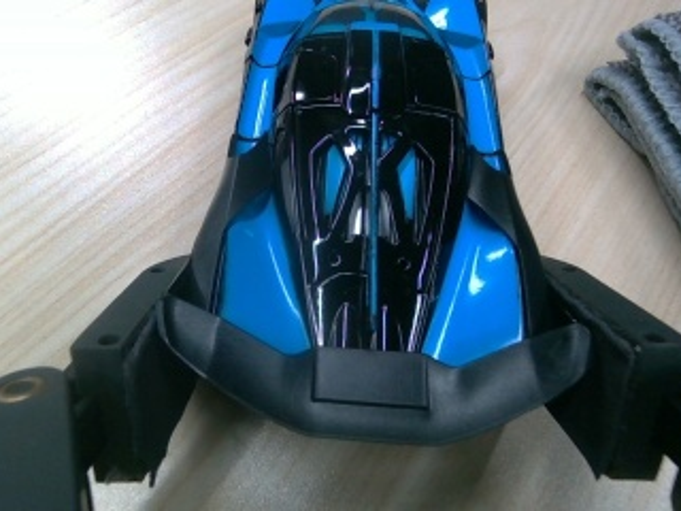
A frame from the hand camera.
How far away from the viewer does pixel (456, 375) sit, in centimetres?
6.6 centimetres.
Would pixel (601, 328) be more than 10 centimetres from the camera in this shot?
No.
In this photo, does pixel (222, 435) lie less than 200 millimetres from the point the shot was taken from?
Yes.
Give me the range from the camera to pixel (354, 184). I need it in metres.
0.081 metres.
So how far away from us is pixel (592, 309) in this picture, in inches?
2.9 inches.
